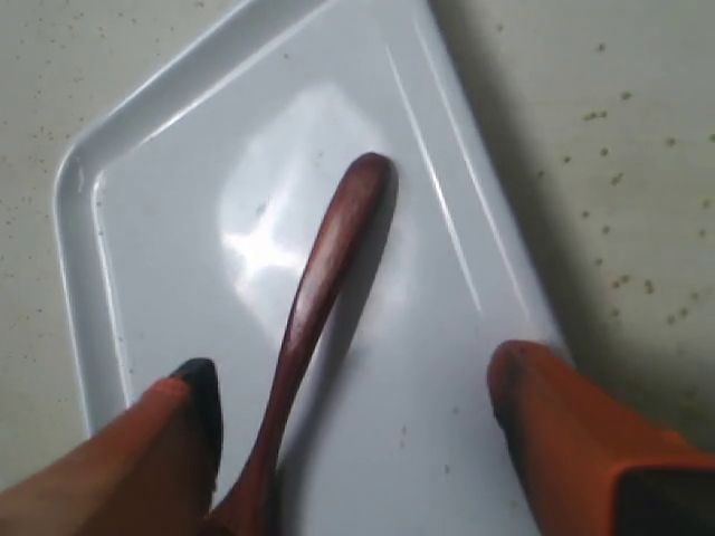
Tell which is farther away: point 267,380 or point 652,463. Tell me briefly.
That's point 267,380.

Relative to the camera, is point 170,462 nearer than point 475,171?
yes

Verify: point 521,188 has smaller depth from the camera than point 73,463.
no

